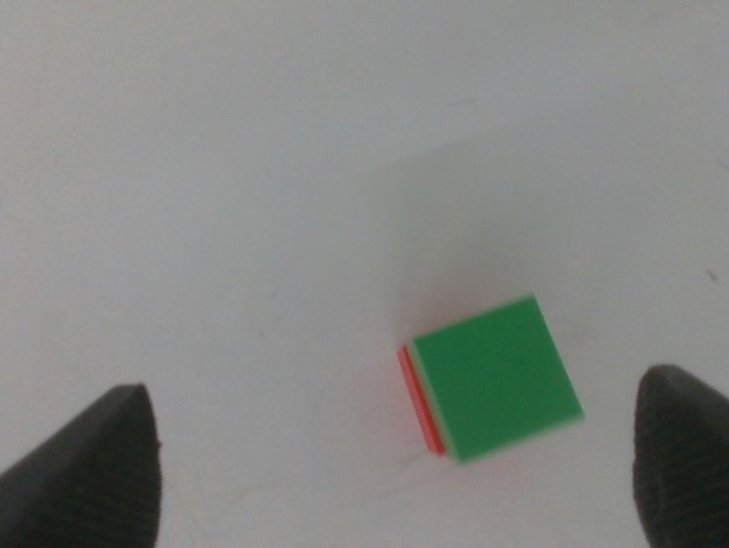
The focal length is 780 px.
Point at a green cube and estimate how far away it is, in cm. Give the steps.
Location: (494, 378)
Edge pixels: (464, 319), (511, 444)
Size in pixels = √((511 - 464)² + (444 - 319)²) = 134 px
Physical size ≈ 4.5 cm
Depth = focal length · physical size / size in pixels = 780 · 4.5 / 134 = 26.2 cm
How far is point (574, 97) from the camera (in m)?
0.426
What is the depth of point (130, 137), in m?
0.412
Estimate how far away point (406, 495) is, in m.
0.369
